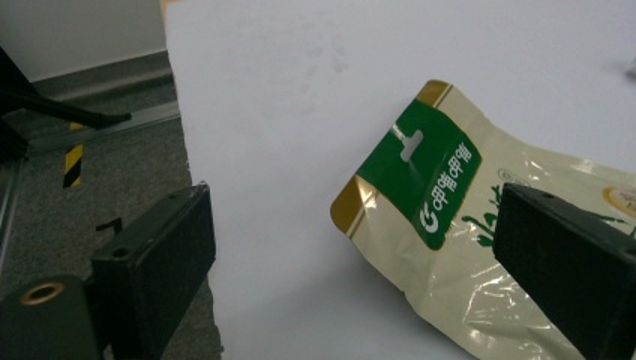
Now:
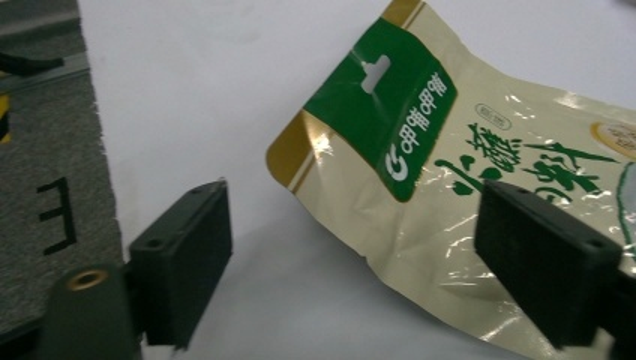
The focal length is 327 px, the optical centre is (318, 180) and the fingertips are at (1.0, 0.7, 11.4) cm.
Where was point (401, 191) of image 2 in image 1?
[432, 241]
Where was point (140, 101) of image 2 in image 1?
[220, 159]
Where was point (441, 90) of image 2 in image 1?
[467, 157]
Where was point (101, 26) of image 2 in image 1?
[190, 99]
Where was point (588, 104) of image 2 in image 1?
[602, 170]
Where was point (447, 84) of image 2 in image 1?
[472, 152]
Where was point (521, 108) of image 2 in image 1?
[539, 173]
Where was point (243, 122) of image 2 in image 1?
[303, 178]
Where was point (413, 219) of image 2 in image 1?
[443, 265]
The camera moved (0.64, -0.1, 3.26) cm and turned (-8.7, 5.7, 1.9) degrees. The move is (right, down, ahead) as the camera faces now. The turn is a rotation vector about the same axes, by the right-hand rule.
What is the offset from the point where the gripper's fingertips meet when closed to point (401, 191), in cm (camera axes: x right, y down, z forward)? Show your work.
In image 1: (432, 241)
Lens distortion: small
Corrected for the turn = (432, 241) rotated by (8.7, -5.7, -1.9) degrees = (396, 187)
Disparity in x = 396 - 401 = -5 px, too small to triangulate
Depth: about 12.4 cm
Right of the camera = (x - centre x) * depth / focal length = (401 - 318) * 12.4 / 327 = 3.1 cm
Down from the camera = (y - centre y) * depth / focal length = (191 - 180) * 12.4 / 327 = 0.4 cm
Offset = (right, down, depth) - fingertips = (3.1, 0.4, 12.4) - (1.0, 0.7, 11.4) = (2.1, -0.3, 1.0) cm
Would the fingertips close on that exact spot? maybe
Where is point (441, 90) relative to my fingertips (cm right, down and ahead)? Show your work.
In image 1: (467, 157)
Lens distortion: small
Corrected for the turn = (467, 157) rotated by (8.7, -5.7, -1.9) degrees = (431, 104)
Disparity in y = 104 - 90 = 14 px
Pixels from centre = 104 - 180 = -76 px
Depth = (focal length * move down - pixels from centre * move ahead) / disparity = (327 * (-0.1) - (-76) * 3.26) / 14 = (-32.7 - (-247.76)) / 14 = 215.06 / 14 = 15.4 cm
Right of the camera = (x - centre x) * depth / focal length = (441 - 318) * 15.4 / 327 = 5.8 cm
Down from the camera = (y - centre y) * depth / focal length = (90 - 180) * 15.4 / 327 = -4.2 cm
Offset = (right, down, depth) - fingertips = (5.8, -4.2, 15.4) - (1.0, 0.7, 11.4) = (4.8, -4.9, 4.0) cm
Would the fingertips close on that exact spot? no
